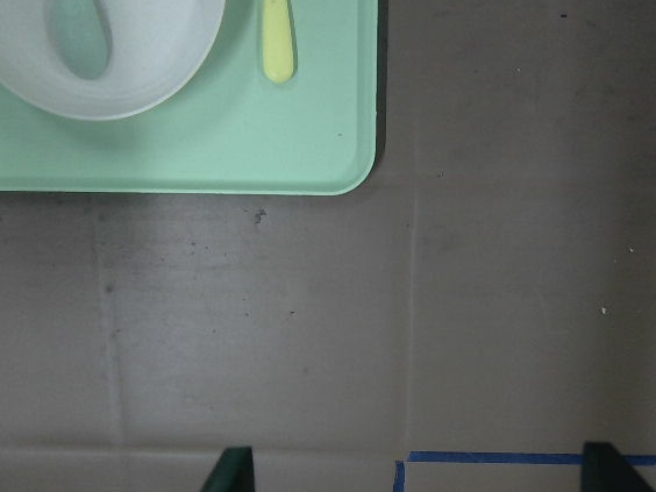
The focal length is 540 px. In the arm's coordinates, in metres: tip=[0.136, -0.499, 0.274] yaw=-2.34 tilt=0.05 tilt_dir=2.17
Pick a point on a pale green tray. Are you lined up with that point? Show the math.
Pale green tray: pixel (234, 134)
Spot straight below the gripper: (396, 283)
Offset right in the image ≈ -0.119 m
Offset up in the image ≈ 0.119 m
Image right, in the arm's axes = (cos(yaw), sin(yaw)) = (cos(-2.34), sin(-2.34)) = (-0.696, -0.718)
Image up, in the arm's axes = (-sin(yaw), cos(yaw)) = (0.718, -0.696)
Move = offset right * image right + offset up * image up = -0.119 * (-0.696, -0.718) + 0.119 * (0.718, -0.696) = (0.168, 0.003) m
Goal = tip + move = (0.136, -0.499) + (0.168, 0.003) = (0.304, -0.496) m
Length of the move = sqrt(0.168^2 + 0.003^2) = 0.168 m
Lined up (within 0.02 m)? 0.168 >= 0.02, so no
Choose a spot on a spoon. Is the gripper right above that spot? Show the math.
Spoon: pixel (82, 35)
Spot straight below the gripper: (396, 283)
Offset right in the image ≈ -0.224 m
Offset up in the image ≈ 0.191 m
Image right, in the arm's axes = (cos(yaw), sin(yaw)) = (cos(-2.34), sin(-2.34)) = (-0.696, -0.718)
Image up, in the arm's axes = (-sin(yaw), cos(yaw)) = (0.718, -0.696)
Move = offset right * image right + offset up * image up = -0.224 * (-0.696, -0.718) + 0.191 * (0.718, -0.696) = (0.293, 0.028) m
Goal = tip + move = (0.136, -0.499) + (0.293, 0.028) = (0.429, -0.471) m
Length of the move = sqrt(0.293^2 + 0.028^2) = 0.294 m
Lined up (within 0.02 m)? 0.294 >= 0.02, so no
